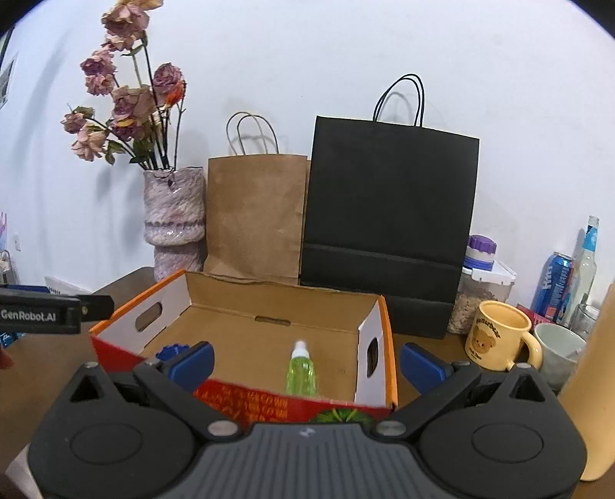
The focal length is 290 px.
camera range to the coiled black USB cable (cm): Not in the image
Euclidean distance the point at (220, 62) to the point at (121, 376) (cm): 65
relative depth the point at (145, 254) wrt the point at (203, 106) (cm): 17
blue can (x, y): (554, 286)
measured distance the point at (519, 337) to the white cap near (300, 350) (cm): 32
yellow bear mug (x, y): (500, 334)
